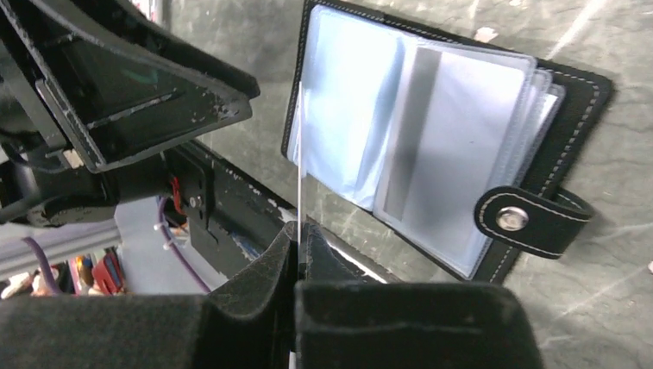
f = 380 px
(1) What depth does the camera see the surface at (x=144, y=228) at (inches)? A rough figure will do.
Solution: It's roughly 23 in from the lens.
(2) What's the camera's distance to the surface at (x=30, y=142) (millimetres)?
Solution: Approximately 213 mm.
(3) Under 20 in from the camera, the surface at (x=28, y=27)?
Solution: yes
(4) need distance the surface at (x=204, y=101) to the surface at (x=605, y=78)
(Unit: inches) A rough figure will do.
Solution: ~7 in
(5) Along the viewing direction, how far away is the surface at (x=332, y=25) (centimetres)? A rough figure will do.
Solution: About 20 cm.
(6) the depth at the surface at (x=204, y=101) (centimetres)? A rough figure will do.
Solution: I'd estimate 20 cm.
